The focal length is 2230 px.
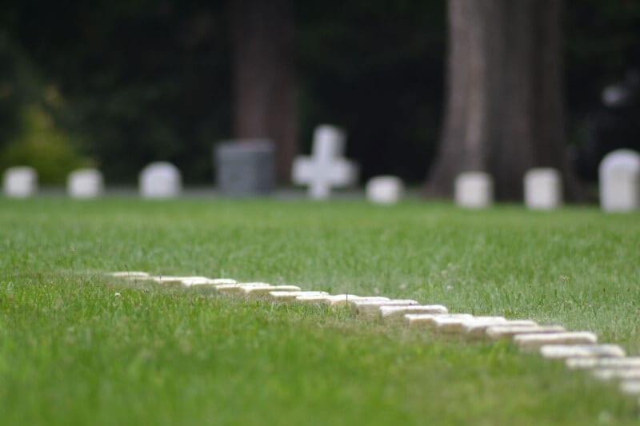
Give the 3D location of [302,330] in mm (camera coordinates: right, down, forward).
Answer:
(-98, 639, 12086)

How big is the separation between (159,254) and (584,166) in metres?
51.6

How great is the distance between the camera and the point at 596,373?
9.72m

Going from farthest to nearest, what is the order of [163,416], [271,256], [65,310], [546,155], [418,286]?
[546,155] > [271,256] > [418,286] > [65,310] > [163,416]

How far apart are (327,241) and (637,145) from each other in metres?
46.7

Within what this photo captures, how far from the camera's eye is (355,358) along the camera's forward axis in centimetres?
1048

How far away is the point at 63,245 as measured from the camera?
846 inches

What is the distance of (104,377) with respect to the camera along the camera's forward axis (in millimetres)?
9437

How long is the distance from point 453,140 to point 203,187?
2117 centimetres

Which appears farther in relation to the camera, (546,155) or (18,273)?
(546,155)

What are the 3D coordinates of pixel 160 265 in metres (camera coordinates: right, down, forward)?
(-1.39, 0.46, 19.41)

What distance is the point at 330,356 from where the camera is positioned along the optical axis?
1052 centimetres

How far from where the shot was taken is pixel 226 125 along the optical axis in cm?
7100

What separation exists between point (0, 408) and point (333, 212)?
26188 millimetres

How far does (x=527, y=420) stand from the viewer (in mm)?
8250

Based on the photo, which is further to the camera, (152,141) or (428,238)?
(152,141)

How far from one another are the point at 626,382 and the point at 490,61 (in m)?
31.9

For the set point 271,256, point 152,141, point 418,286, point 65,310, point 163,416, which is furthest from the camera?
point 152,141

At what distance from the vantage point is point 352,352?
1080 centimetres

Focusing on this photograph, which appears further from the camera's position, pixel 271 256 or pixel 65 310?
pixel 271 256

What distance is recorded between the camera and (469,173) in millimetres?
41281

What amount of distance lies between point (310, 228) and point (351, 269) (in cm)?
724

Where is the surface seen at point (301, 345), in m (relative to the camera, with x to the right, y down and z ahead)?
(-0.09, 0.66, 11.01)
